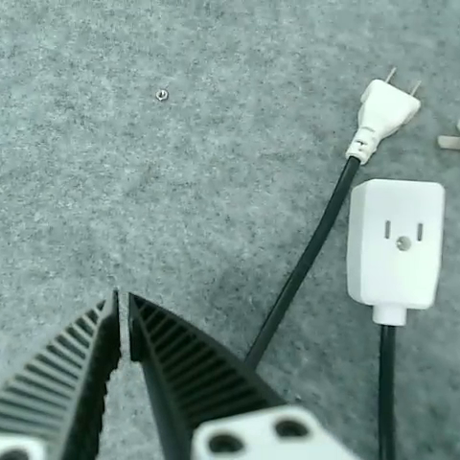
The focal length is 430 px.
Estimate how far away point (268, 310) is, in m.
0.183
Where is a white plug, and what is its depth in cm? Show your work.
Location: (384, 106)
Edge pixels: (361, 105), (398, 130)
Apparent size = sqrt((398 - 361)**2 + (130 - 105)**2) = 45 px
True size ~ 1.9 cm
Depth = focal length * true size / apparent size = 430 * 1.9 / 45 = 18.2 cm
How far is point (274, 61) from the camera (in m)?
0.212
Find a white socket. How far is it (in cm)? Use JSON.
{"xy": [396, 241], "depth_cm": 16.6}
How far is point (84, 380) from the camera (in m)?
0.090
